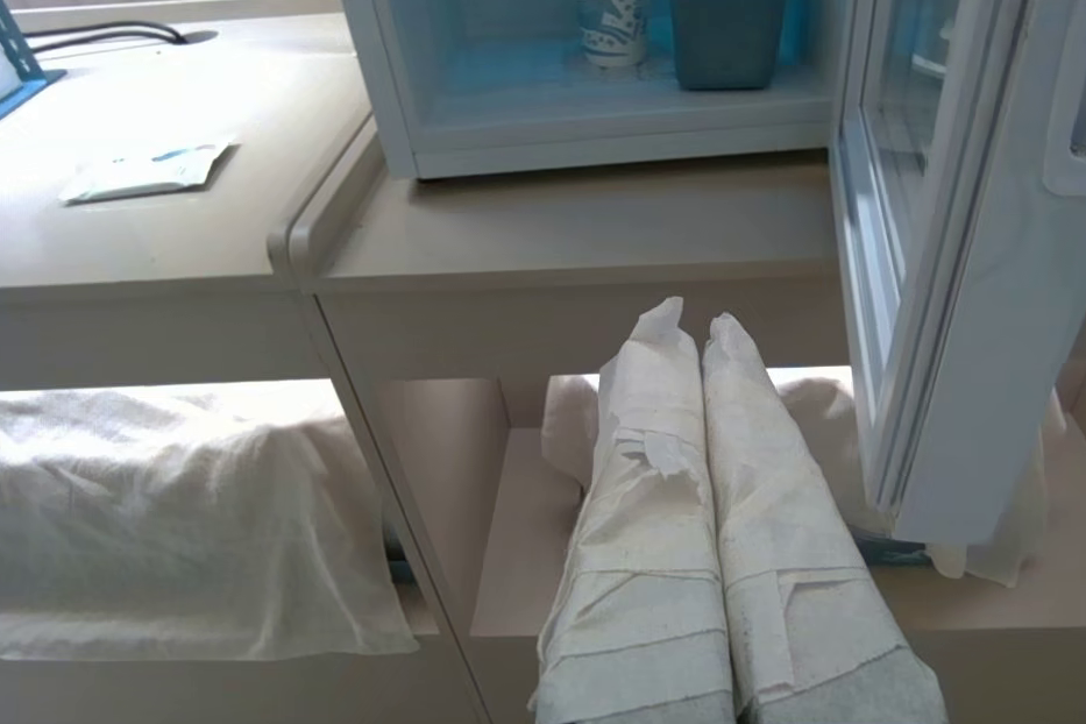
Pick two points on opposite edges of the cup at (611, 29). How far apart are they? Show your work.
Physical size ≈ 5.4 cm
Opposite edges: (580, 29), (645, 29)
Size in the image = 645 − 580 = 65 px
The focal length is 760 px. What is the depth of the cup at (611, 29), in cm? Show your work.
Distance = focal length × physical size ÷ size in the image = 760 × 5.4 ÷ 65 = 63.1 cm
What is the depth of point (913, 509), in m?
0.305
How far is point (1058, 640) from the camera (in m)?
0.866
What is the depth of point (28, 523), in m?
0.905
